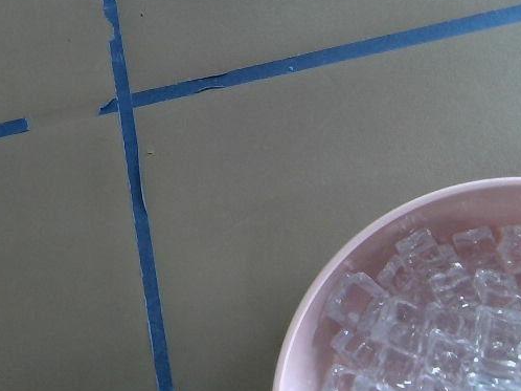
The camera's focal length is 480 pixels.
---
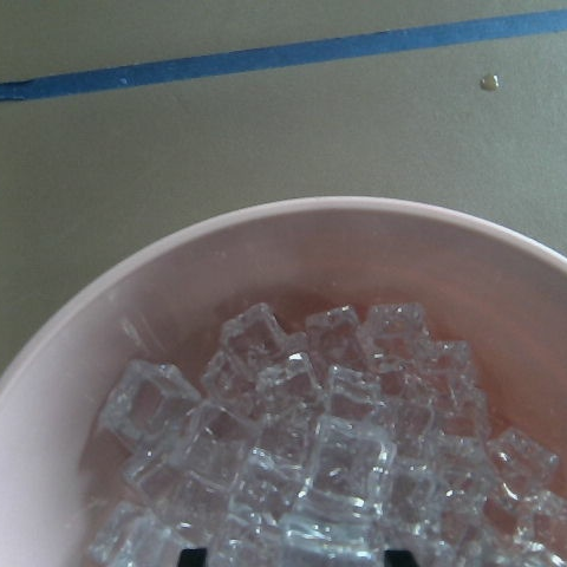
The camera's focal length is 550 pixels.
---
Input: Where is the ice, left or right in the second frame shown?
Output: left
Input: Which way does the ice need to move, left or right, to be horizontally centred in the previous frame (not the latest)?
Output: left
